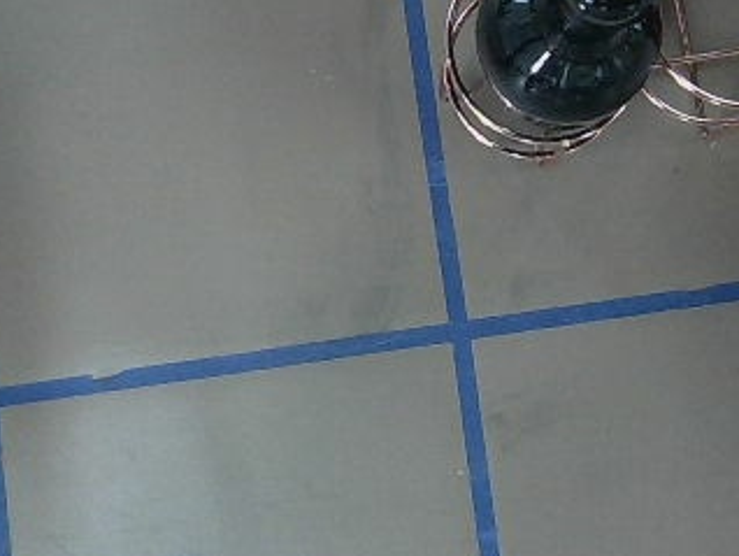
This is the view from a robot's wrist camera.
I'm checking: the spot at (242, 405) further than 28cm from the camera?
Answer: Yes.
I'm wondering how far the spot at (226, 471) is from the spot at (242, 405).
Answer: Straight line: 3.4cm.
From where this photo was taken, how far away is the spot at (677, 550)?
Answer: 54.9cm.
